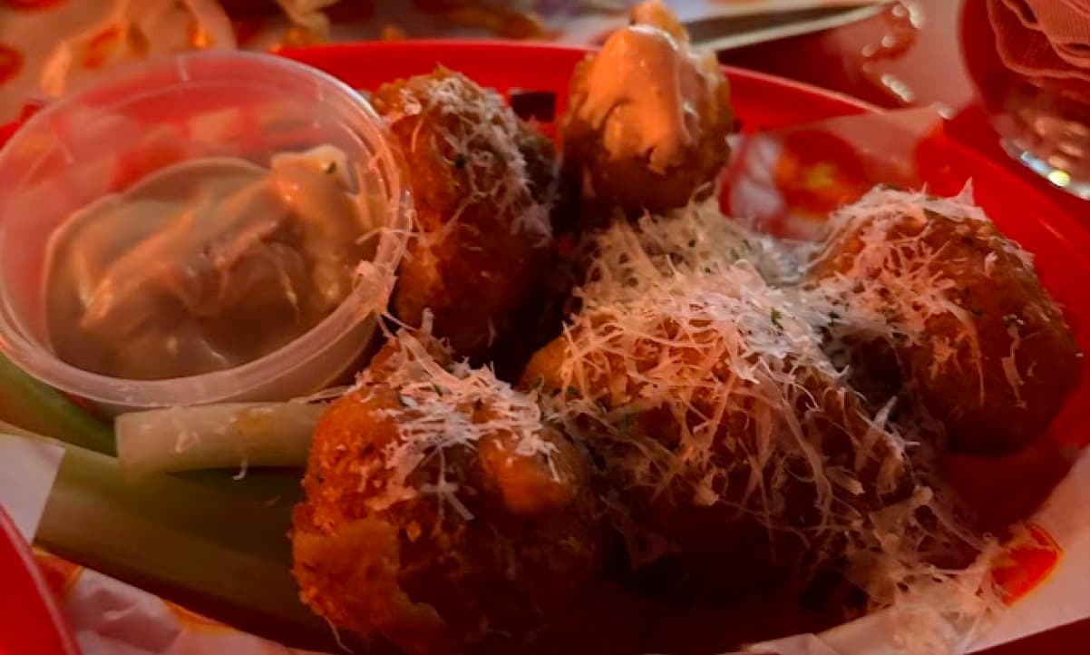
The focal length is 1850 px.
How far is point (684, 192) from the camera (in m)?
0.32
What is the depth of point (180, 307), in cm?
31.4
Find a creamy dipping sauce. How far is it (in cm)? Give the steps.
Pixel: (203, 266)
Edge pixels: (46, 320), (360, 210)
Span in pixels = sqrt((360 - 46)^2 + (320 - 210)^2) = 333 px
True span ≈ 5.7 cm
Depth = focal length * true span / span in pixels = 1850 * 5.7 / 333 = 31.7 cm
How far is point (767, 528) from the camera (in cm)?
27.2
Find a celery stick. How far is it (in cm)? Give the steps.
Pixel: (216, 437)
Edge pixels: (118, 444), (312, 431)
Span in pixels = sqrt((312 - 118)^2 + (444 - 431)^2) = 194 px
True span ≈ 3.0 cm
Depth = focal length * true span / span in pixels = 1850 * 3.0 / 194 = 28.6 cm
